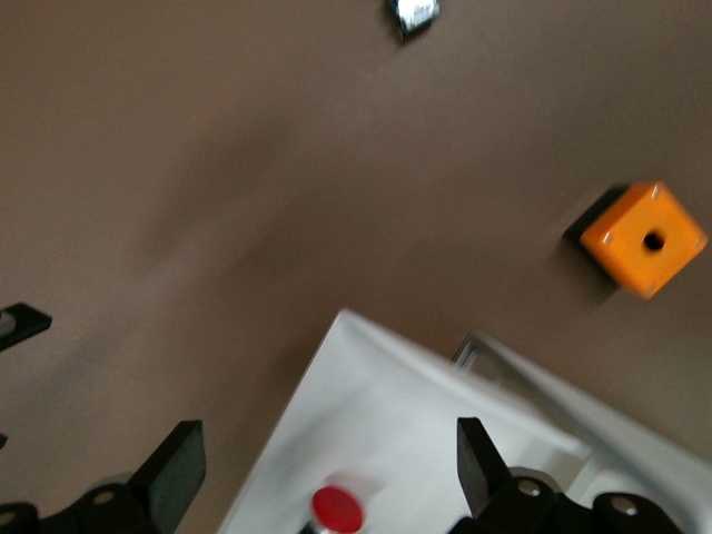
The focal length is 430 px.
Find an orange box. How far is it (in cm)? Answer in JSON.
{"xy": [643, 238], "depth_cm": 38.8}
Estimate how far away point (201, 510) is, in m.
0.479
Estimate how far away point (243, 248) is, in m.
0.429
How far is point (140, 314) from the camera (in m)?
0.433
